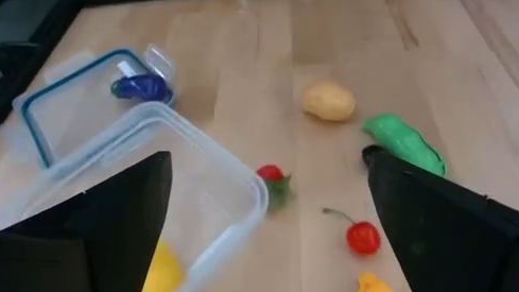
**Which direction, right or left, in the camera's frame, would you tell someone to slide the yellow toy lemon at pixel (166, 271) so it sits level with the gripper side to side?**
Right.

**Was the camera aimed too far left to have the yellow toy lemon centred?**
No.

